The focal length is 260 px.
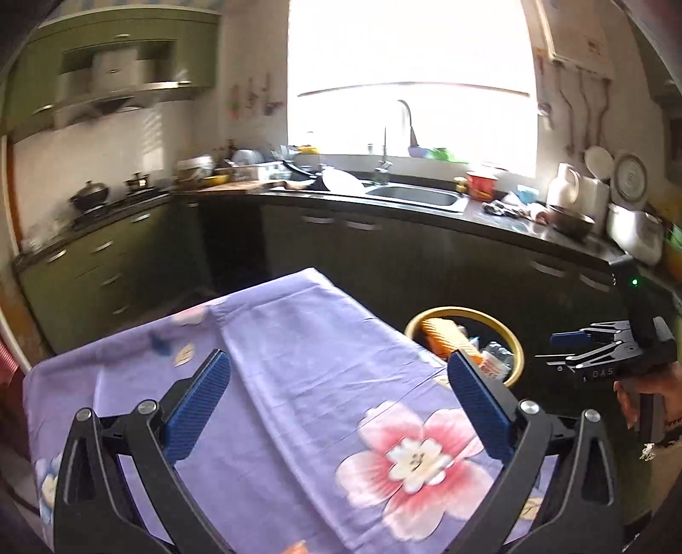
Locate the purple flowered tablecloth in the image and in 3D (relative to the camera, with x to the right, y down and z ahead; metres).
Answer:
[299,384], at (-0.050, 0.129, 0.305)

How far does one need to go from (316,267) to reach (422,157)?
77.3 cm

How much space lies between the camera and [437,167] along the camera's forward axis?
1.144m

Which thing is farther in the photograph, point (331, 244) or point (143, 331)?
point (331, 244)

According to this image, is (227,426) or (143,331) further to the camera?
(143,331)

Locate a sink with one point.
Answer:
[416, 196]

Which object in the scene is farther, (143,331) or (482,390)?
(143,331)

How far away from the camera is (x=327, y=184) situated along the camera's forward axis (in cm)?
105.4

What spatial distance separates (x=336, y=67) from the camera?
47.18 inches

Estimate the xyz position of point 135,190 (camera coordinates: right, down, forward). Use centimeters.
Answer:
(-146.8, -64.2, 137.9)

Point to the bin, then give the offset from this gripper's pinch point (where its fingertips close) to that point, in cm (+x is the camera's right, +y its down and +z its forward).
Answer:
[463, 311], offset (26.3, 3.3, 38.1)

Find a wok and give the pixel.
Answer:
[90, 196]

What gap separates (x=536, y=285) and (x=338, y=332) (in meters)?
0.631

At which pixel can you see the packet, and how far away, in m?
[443,337], 0.435 m

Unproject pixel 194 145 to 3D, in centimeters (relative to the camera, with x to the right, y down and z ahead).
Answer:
(-130.8, -121.1, 187.0)

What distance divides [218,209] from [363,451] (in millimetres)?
1371

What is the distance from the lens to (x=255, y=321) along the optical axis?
405 millimetres

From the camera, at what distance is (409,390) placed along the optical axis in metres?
0.293

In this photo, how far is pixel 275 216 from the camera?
106.7cm

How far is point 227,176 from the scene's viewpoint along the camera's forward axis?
141.4 cm

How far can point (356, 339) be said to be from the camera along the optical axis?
0.378 metres

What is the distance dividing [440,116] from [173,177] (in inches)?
80.21
